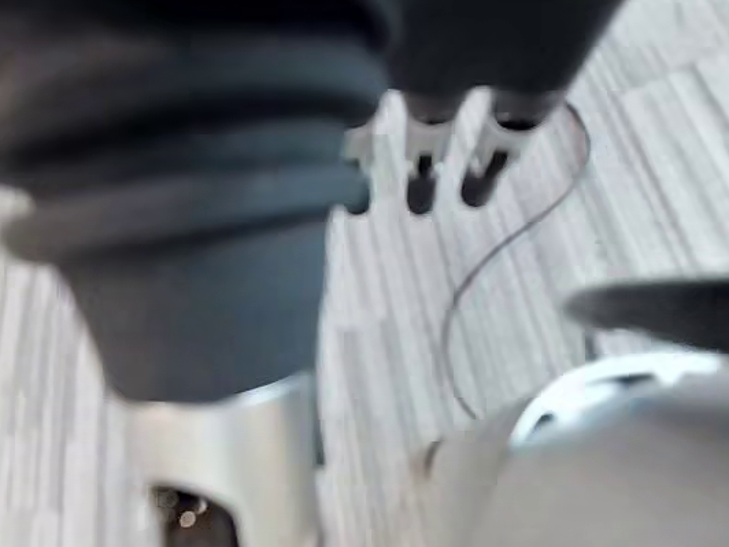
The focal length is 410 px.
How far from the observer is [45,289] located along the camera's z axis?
1131mm

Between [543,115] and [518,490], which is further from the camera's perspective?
[518,490]

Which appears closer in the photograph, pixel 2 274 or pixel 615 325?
pixel 615 325

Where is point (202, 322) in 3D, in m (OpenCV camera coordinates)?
(-0.021, 0.006, 0.053)

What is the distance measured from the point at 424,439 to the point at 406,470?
52mm

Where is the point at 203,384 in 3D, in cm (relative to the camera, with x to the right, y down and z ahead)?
(-2.3, 1.6, 5.6)

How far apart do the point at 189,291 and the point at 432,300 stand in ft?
2.03

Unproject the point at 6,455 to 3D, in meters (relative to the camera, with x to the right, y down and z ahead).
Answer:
(-0.894, 0.454, 0.965)

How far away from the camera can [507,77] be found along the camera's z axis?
0.07 meters

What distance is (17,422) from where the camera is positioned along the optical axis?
991mm

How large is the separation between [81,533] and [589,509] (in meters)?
1.02

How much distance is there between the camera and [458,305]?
0.63 m

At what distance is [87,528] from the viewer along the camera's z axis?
78.5 cm

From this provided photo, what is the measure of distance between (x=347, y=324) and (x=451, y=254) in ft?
0.69

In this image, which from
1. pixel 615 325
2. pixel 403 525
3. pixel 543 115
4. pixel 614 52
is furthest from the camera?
pixel 614 52

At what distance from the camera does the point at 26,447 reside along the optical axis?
0.94m

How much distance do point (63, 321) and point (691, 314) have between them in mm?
1293

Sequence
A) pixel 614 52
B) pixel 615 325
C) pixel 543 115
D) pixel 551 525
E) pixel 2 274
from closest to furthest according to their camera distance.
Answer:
pixel 543 115, pixel 615 325, pixel 551 525, pixel 614 52, pixel 2 274

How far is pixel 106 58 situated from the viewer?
0.131 ft

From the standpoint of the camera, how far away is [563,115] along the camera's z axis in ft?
2.21

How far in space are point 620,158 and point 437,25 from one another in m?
0.67

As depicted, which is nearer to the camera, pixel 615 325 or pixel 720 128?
pixel 615 325

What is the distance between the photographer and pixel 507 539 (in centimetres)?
17.7
